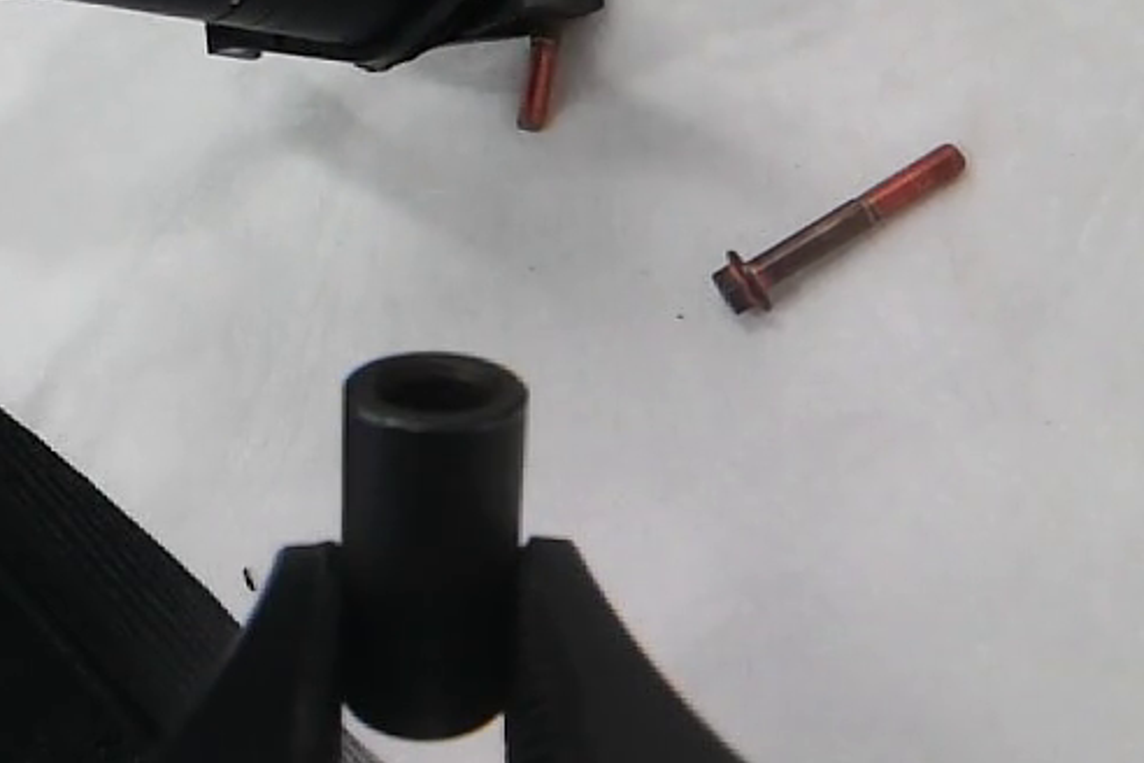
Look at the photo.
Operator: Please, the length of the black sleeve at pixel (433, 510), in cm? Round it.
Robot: 4
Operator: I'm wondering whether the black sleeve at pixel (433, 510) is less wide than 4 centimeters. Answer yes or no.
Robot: yes
